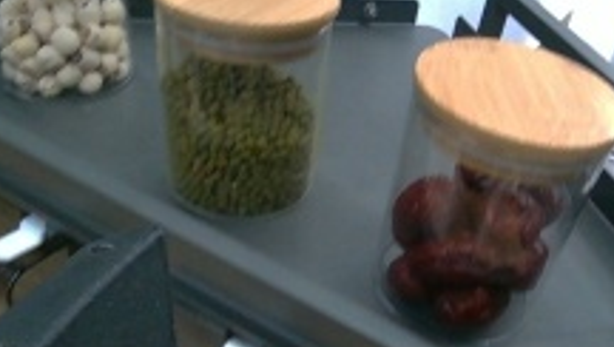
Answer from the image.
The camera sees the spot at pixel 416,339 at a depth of 7 inches.
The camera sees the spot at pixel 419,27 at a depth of 18 inches.
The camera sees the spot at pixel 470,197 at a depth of 7 inches.
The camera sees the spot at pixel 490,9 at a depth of 15 inches.
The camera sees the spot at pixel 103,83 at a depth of 13 inches.
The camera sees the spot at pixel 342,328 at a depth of 8 inches.
